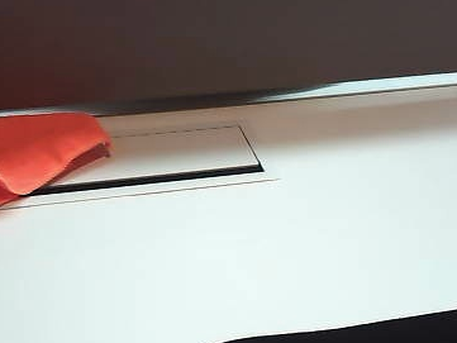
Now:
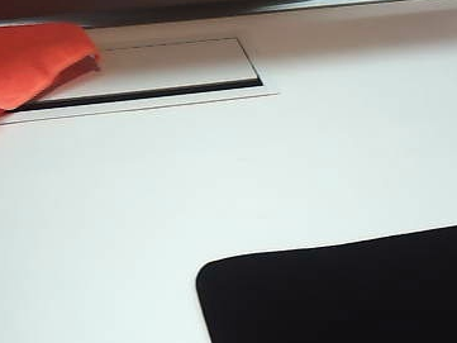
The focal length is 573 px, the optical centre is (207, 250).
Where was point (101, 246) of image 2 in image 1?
[108, 328]
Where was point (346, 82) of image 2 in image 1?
[342, 169]
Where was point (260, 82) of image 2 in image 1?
[260, 168]
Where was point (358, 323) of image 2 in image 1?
out of view
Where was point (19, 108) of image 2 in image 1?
[33, 192]
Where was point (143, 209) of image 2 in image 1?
[149, 291]
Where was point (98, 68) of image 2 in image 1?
[108, 155]
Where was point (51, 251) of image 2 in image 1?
[59, 333]
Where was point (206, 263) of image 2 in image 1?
out of view
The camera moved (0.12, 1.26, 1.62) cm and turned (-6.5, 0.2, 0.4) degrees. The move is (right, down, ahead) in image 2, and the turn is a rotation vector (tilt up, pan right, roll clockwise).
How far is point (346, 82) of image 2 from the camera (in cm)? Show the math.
In image 1: (342, 169)
Lens distortion: small
Corrected for the turn = (342, 169) rotated by (6.5, -0.2, -0.4) degrees = (342, 100)
Parallax in y = 100 - 82 = 18 px
Pixels from centre = 100 - 250 = -150 px
Depth = (focal length · move down - pixels from centre · move ahead) / parallax = (573 · 1.26 - (-150) · 1.62) / 18 = (721.98 - (-243)) / 18 = 964.98 / 18 = 53.6 cm
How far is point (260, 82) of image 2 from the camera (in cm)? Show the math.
In image 1: (260, 168)
Lens distortion: small
Corrected for the turn = (260, 168) rotated by (6.5, -0.2, -0.4) degrees = (258, 100)
Parallax in y = 100 - 82 = 18 px
Pixels from centre = 100 - 250 = -150 px
Depth = (focal length · move down - pixels from centre · move ahead) / parallax = (573 · 1.26 - (-150) · 1.62) / 18 = (721.98 - (-243)) / 18 = 964.98 / 18 = 53.6 cm
